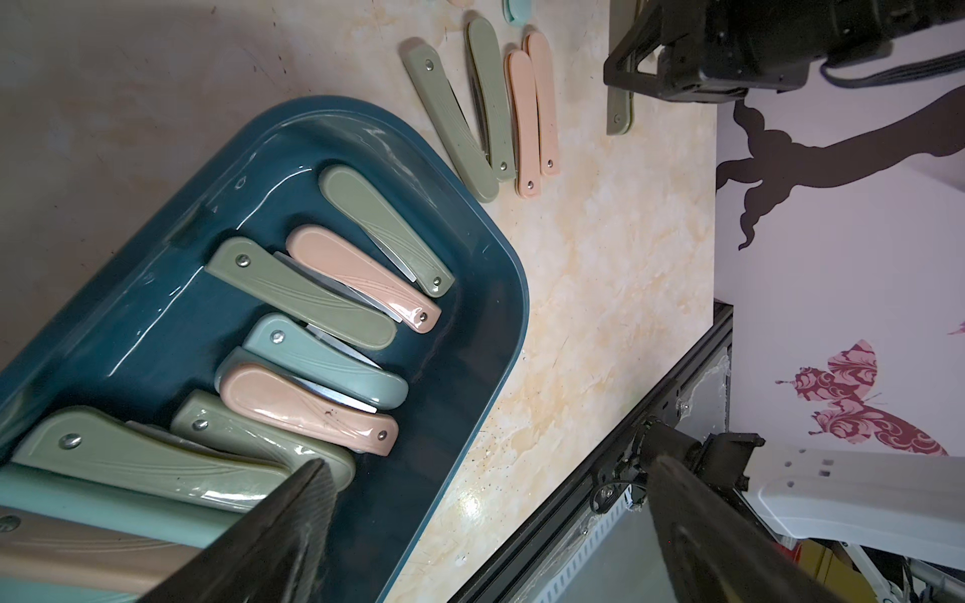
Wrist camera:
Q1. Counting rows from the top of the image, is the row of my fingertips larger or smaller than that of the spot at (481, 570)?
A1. The row number is smaller for the fingertips.

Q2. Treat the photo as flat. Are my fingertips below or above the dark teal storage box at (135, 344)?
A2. The fingertips appear below the dark teal storage box at (135, 344) in the photo.

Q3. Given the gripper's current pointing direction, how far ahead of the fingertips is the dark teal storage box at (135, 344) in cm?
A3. Looks like 6.1 cm.

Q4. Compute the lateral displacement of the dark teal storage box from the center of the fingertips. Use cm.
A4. Probably 15.4 cm to the left.

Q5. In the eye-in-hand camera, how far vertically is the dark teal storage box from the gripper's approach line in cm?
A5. Go 0.2 cm up.

